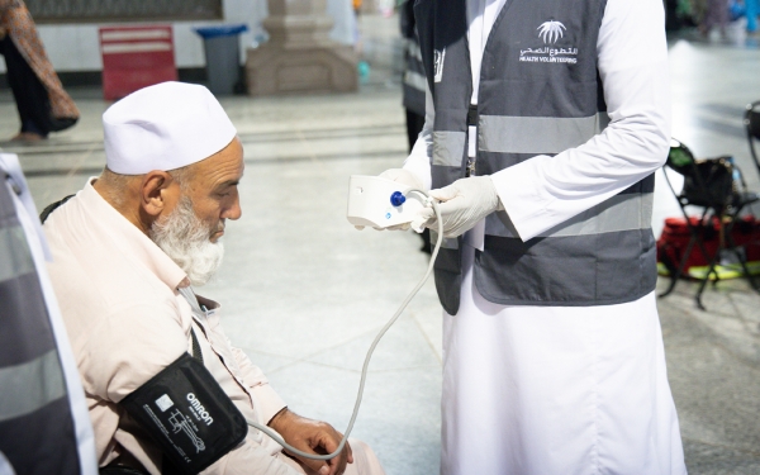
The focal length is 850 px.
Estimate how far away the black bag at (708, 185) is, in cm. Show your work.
Endpoints: (683, 182), (733, 182)
Real size ~ 25.7 cm
Size in pixels = 733 - 683 = 50 px
Depth = focal length * real size / size in pixels = 850 * 25.7 / 50 = 436.9 cm
